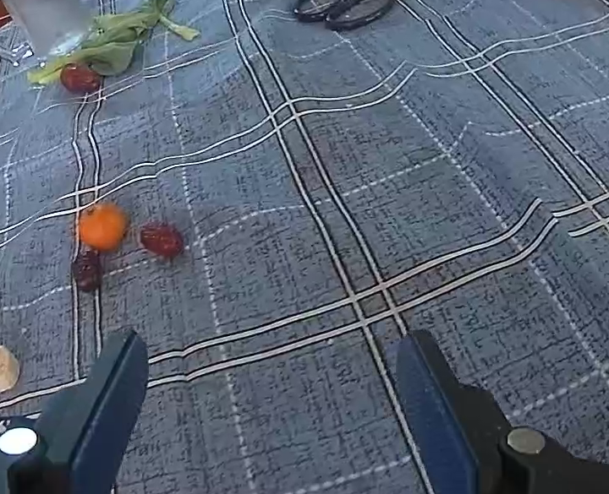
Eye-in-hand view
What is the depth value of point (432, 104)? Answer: 319 mm.
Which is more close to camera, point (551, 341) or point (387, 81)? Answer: Point (551, 341).
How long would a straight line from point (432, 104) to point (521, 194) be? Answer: 91 mm.
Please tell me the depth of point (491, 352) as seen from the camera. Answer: 217 mm.
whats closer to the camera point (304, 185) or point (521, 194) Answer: Point (521, 194).
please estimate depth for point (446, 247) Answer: 258 mm.
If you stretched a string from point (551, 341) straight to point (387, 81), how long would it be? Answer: 215 mm.
